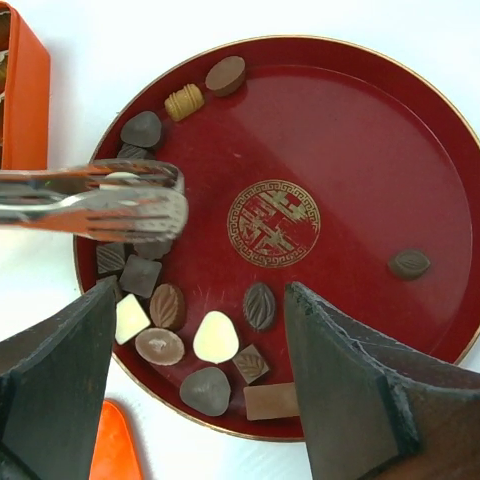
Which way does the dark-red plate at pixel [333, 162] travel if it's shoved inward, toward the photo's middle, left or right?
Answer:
Left.
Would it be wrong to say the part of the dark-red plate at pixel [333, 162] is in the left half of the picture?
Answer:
Yes.
